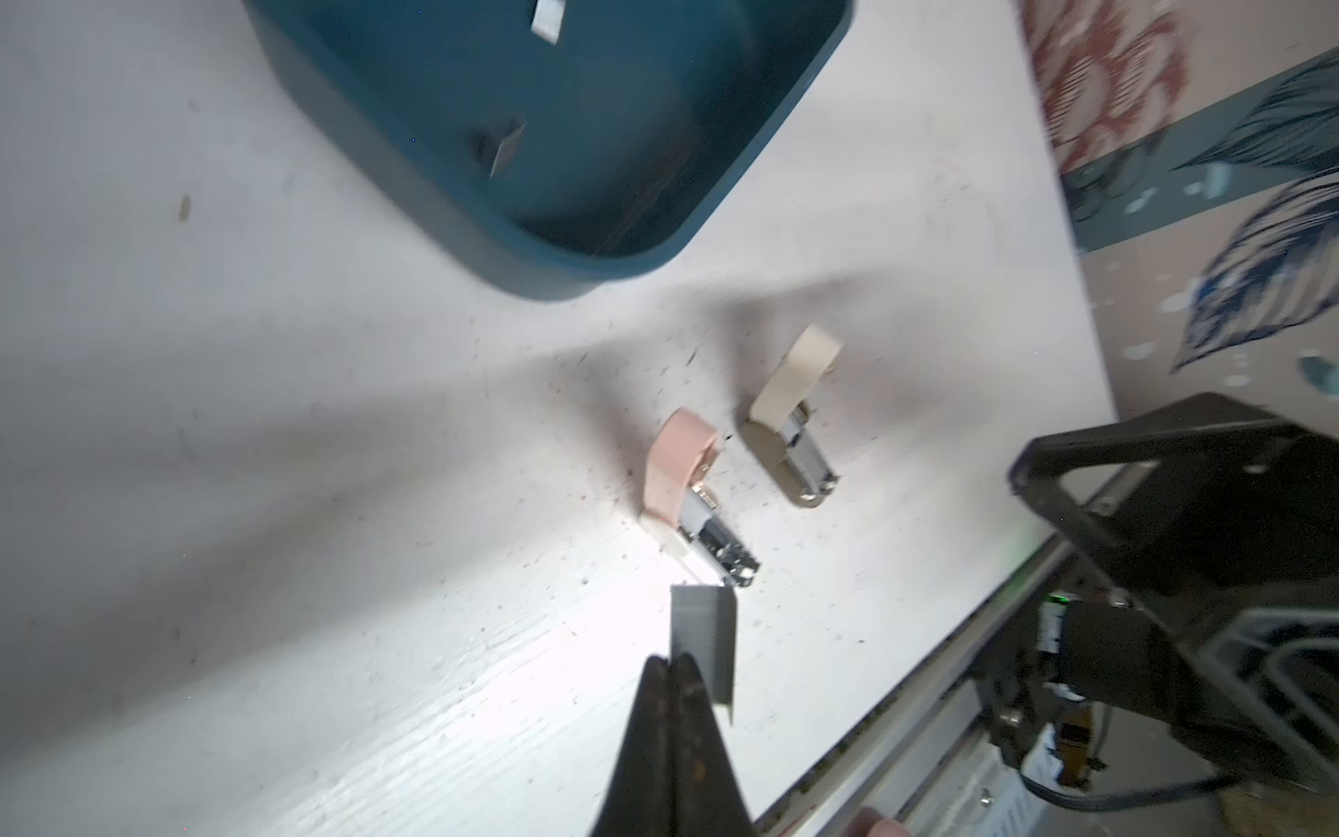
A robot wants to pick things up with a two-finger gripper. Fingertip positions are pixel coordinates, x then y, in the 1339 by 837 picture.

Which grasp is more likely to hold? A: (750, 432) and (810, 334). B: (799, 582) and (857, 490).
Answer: A

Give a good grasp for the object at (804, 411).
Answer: [[743, 485], [812, 400]]

